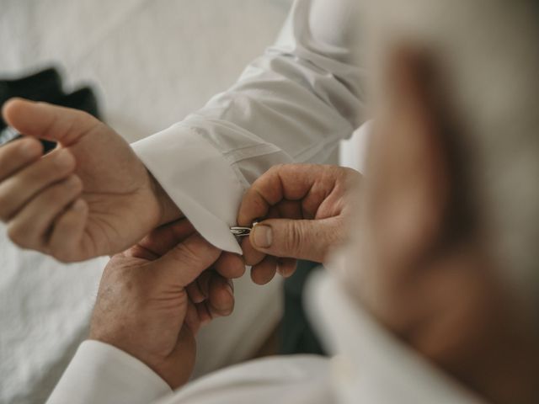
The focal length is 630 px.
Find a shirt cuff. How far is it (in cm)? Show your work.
Location: (194, 181)
Endpoints: (159, 132), (240, 253)
Span in pixels = sqrt((240 - 159)**2 + (253 - 132)**2) = 146 px
Physical span ~ 11.0 cm
Distance from the camera = focal length * physical span / span in pixels = 630 * 11.0 / 146 = 47.5 cm
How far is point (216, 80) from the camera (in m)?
0.681
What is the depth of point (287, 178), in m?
0.484
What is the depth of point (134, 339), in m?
0.463
